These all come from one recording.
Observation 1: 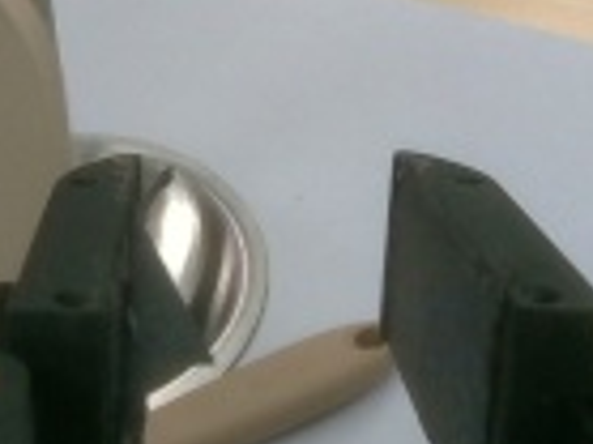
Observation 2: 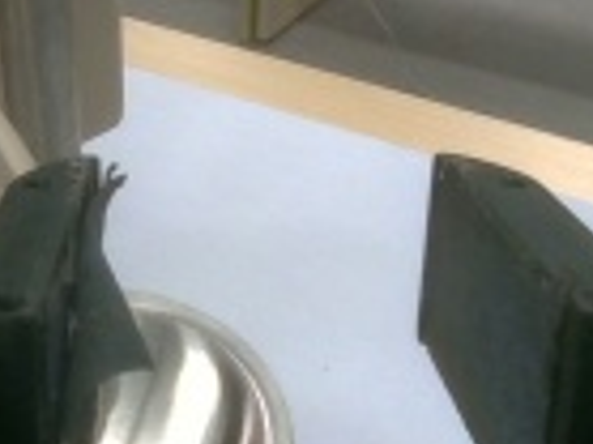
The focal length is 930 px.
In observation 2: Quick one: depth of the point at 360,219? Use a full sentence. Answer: From where the picture was taken, the point at 360,219 is about 0.424 meters away.
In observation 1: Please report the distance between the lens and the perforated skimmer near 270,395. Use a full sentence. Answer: The perforated skimmer near 270,395 lies at roughly 0.275 meters from the camera.
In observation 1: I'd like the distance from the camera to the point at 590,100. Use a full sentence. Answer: Looking through the camera, the point at 590,100 is about 0.415 meters away.
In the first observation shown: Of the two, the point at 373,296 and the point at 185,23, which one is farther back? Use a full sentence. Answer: Of the point at 373,296 and the point at 185,23, the one farther from the camera is the point at 185,23.
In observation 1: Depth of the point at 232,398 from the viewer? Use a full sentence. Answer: The point at 232,398 lies at roughly 0.272 meters from the camera.
